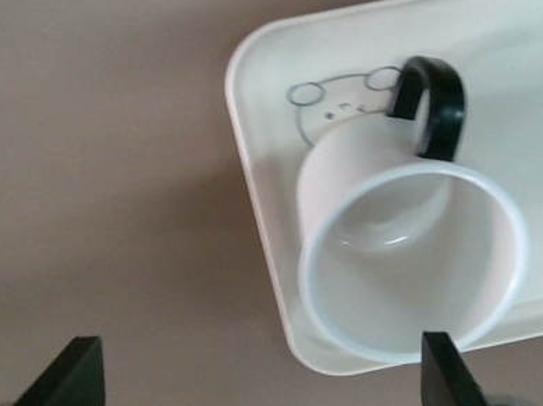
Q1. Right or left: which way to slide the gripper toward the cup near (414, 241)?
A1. right

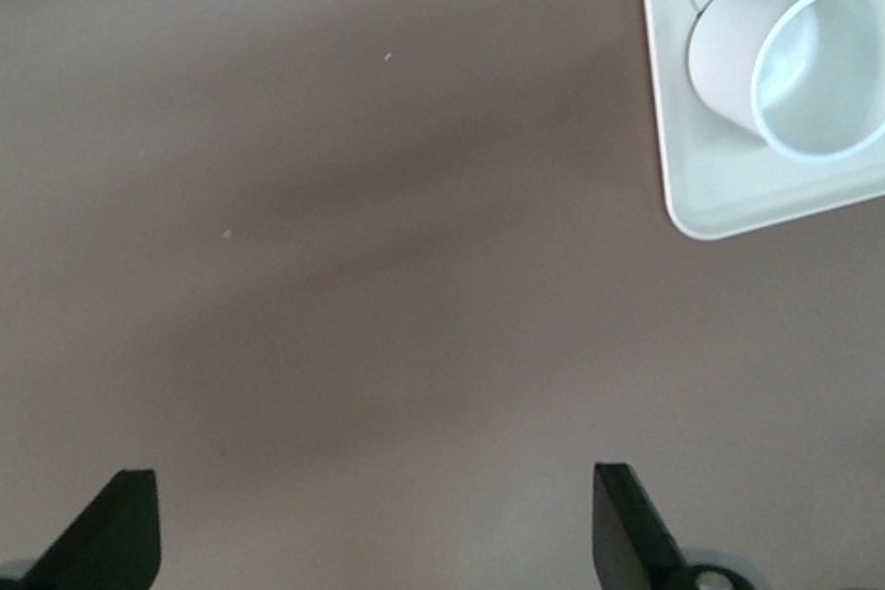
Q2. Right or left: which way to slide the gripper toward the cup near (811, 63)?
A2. right

